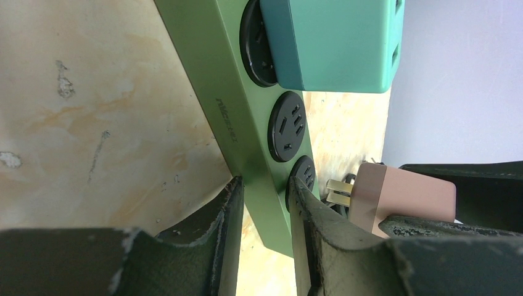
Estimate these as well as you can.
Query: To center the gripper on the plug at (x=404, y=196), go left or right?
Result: Pretty sure it's right.
